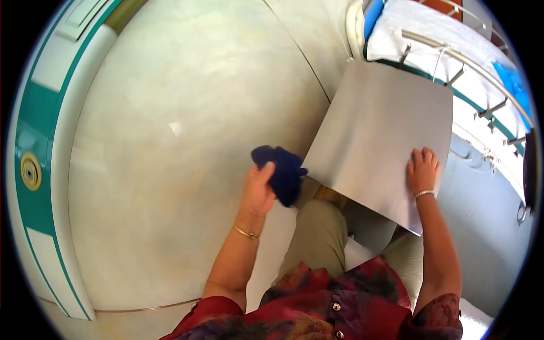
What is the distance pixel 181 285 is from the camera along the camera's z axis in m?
0.473

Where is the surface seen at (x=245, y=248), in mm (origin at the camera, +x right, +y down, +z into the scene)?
(-52, 147, 310)

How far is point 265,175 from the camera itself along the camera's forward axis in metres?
0.317

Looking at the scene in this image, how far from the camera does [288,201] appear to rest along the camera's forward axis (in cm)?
45.7

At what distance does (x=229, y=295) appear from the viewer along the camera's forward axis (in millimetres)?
257

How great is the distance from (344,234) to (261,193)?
321 mm

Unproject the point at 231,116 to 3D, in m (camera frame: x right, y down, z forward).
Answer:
(-0.105, -0.140, 0.425)

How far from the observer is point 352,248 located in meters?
0.451

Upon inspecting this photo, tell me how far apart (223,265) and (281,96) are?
47.7 cm

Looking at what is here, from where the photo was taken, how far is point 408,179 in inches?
12.54

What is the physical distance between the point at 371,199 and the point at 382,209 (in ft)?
0.336

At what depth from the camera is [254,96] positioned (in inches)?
17.33

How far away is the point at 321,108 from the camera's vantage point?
2.164ft

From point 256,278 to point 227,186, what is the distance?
0.645m

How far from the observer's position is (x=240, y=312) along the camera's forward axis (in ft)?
0.775

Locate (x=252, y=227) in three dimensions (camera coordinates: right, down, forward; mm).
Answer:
(-36, 107, 319)
